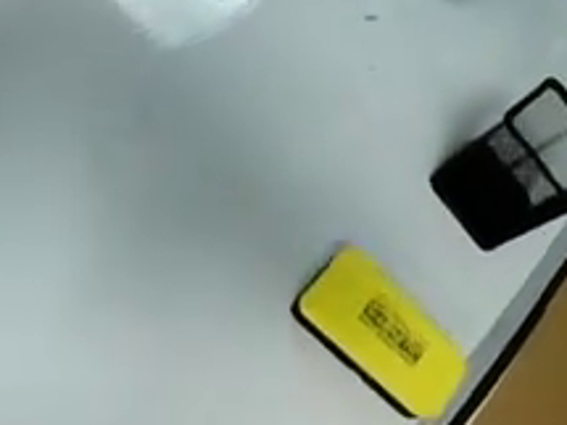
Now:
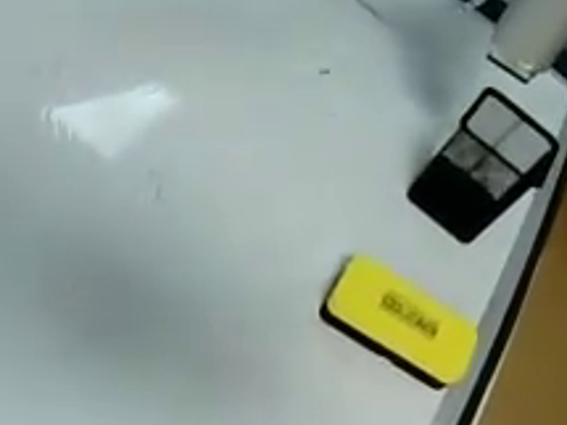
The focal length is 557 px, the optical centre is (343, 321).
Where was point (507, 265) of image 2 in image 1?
[524, 287]
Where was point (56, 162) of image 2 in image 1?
[34, 82]
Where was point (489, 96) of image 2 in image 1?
[549, 88]
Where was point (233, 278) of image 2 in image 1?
[201, 248]
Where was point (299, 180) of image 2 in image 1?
[307, 141]
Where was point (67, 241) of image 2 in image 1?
[25, 177]
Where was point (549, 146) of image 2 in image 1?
out of view
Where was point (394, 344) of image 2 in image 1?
[367, 363]
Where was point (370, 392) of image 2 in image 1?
[330, 406]
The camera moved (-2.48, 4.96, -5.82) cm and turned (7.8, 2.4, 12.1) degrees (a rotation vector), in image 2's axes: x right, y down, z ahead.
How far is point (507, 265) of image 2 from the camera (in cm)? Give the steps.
Match in image 1: (524, 287)
Lens distortion: too large to triangulate
Depth by eye ≈ 48.6 cm
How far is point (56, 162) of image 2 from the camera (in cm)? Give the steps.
Match in image 1: (34, 82)
Lens distortion: too large to triangulate
Depth by eye ≈ 35.9 cm
